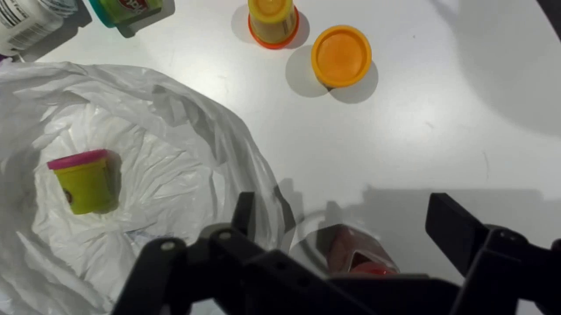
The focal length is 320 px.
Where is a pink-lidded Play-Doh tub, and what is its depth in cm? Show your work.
Pixel: (88, 186)
Edges: (77, 154), (92, 212)
Apparent size = sqrt((92 - 77)^2 + (212 - 154)^2) = 60 px
Actual size: about 5.7 cm
Depth = focal length * actual size / apparent size = 320 * 5.7 / 60 = 30.4 cm
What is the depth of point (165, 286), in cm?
8.8
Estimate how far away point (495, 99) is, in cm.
32.2
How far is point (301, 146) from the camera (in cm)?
33.5
